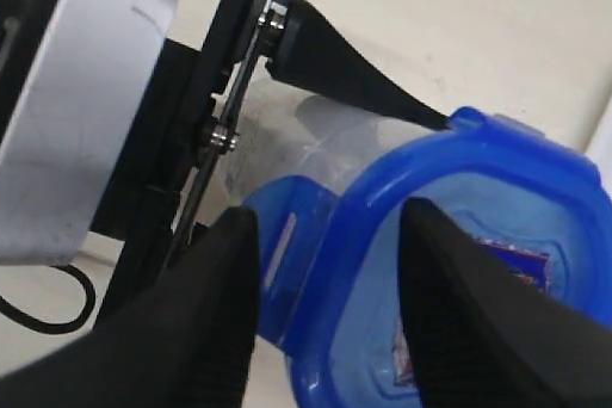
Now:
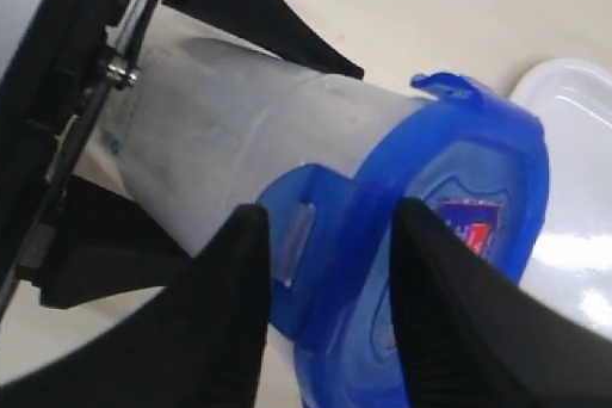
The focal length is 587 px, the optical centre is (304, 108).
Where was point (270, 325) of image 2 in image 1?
on the gripper
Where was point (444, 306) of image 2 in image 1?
on the gripper
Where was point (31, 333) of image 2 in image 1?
hidden
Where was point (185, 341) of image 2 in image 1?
on the gripper
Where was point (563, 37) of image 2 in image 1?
out of view
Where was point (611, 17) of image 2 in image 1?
out of view
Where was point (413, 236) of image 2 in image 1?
on the gripper
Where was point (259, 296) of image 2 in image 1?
on the gripper
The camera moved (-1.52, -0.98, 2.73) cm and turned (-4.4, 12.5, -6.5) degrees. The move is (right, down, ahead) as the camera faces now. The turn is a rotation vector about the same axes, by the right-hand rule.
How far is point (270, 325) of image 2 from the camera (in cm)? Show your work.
In image 1: it moves with the camera, so can't triangulate
Depth ≈ 11.2 cm
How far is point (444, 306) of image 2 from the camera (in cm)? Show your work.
In image 1: it moves with the camera, so can't triangulate
Depth ≈ 7.7 cm
